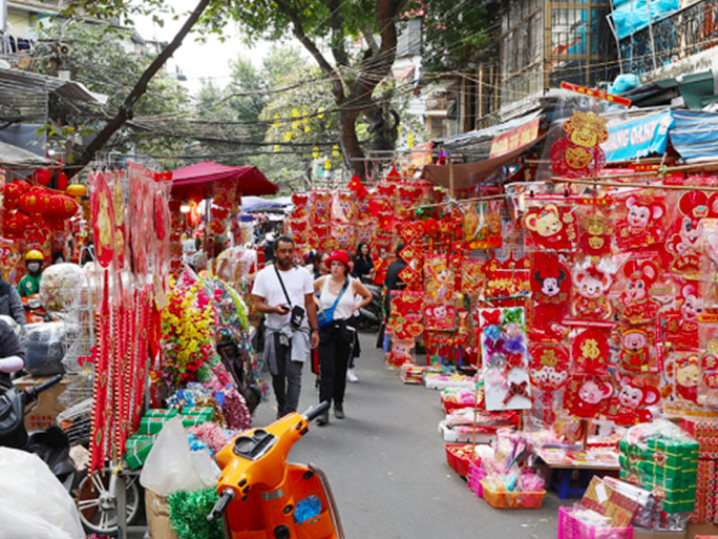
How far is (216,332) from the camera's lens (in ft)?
22.9

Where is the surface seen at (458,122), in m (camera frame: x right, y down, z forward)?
(2.92, -4.39, 26.64)

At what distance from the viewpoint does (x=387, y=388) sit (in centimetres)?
1150

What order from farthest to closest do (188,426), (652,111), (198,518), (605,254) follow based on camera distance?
(652,111), (605,254), (188,426), (198,518)

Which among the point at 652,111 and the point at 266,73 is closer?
the point at 652,111

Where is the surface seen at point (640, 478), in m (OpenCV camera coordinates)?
(1.81, 1.35, 5.87)

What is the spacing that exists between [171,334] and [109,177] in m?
1.65

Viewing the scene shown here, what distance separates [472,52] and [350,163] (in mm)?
4427

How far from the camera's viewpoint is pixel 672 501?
558 centimetres

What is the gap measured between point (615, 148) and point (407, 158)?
56.9 feet

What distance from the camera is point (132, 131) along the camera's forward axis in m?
21.0

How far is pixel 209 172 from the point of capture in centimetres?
1204

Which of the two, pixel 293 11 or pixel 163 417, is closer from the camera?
pixel 163 417

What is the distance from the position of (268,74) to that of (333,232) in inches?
1118

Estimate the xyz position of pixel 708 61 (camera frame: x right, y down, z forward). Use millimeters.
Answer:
(4905, -2940, 12892)

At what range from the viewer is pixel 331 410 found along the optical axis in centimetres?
963

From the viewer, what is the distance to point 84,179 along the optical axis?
61.5 ft

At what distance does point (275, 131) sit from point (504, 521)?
34.1 m

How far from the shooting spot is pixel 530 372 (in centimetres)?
694

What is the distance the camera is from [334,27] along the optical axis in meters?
23.1

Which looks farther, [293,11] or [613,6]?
[293,11]

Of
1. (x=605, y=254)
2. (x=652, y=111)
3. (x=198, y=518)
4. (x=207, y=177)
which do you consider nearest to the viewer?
(x=198, y=518)

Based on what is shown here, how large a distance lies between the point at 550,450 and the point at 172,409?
306cm
